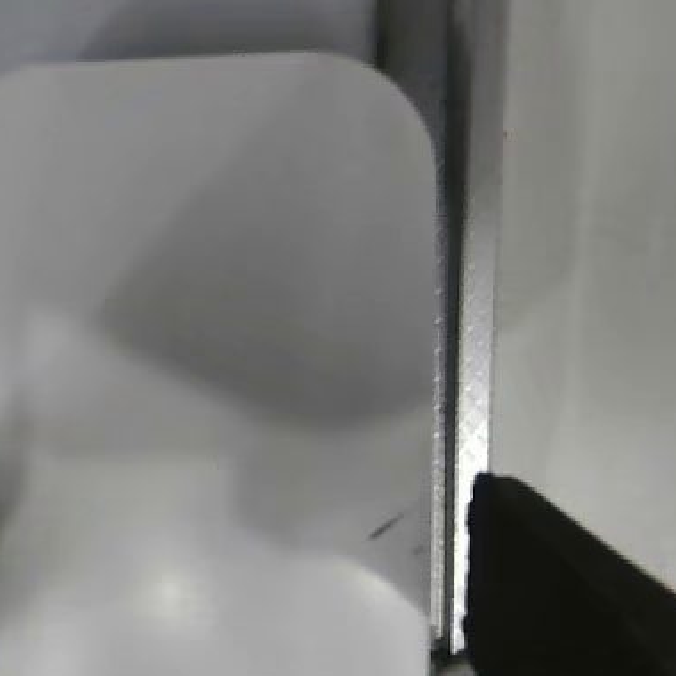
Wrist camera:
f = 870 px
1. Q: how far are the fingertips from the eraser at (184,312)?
Approx. 0.032 meters.
